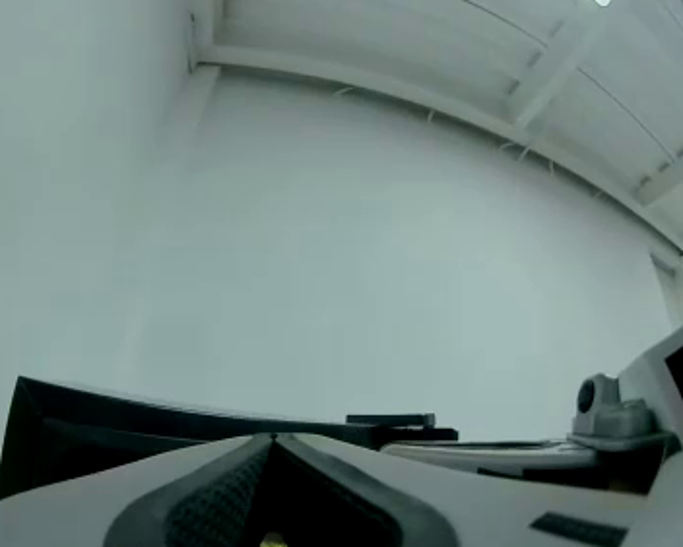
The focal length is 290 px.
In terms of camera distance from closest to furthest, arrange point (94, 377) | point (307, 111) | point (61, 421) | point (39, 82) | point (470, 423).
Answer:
point (61, 421) → point (39, 82) → point (94, 377) → point (470, 423) → point (307, 111)

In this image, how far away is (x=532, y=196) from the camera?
188.2cm

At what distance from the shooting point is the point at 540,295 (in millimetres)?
1561

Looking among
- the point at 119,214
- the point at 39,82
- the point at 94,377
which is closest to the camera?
the point at 39,82

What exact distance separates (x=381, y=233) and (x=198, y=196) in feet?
2.60

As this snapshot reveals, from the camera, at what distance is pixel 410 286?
4.151 ft

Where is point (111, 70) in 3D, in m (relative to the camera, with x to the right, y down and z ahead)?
(-0.635, -0.628, 0.598)

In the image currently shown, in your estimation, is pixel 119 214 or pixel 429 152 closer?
pixel 119 214

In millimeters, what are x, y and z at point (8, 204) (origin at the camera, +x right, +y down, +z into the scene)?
(-630, -153, 334)

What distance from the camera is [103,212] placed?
2.323 ft

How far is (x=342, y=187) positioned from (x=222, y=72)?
1.00 metres

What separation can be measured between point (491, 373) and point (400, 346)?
49.3 cm

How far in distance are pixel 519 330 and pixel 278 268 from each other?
47.79 inches

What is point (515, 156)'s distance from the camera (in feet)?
6.55

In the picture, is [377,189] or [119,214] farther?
[377,189]

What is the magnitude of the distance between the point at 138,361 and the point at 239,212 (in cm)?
68.4

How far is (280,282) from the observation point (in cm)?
106.5

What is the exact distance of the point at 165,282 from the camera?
35.43 inches

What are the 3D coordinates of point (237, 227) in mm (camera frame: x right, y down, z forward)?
(-397, -183, 1082)

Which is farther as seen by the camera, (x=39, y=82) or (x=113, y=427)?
(x=39, y=82)

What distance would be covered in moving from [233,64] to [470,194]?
1.51m

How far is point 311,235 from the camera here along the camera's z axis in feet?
3.89

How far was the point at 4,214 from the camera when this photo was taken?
0.33 metres
